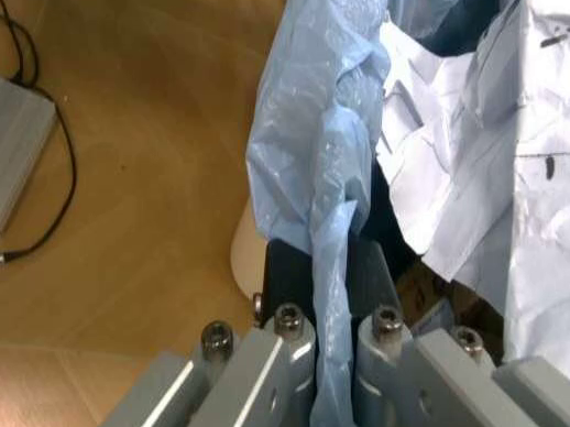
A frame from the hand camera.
(1) Does the gap between the lens and the spot at (190, 63) exceed 50 cm? Answer yes or no.
Solution: yes
(2) Does the gap between the lens and the spot at (260, 21) exceed 200 cm? Answer yes or no.
Solution: no
(3) Does the gap between the lens and the spot at (184, 324) exceed 45 cm? Answer yes or no.
Solution: yes
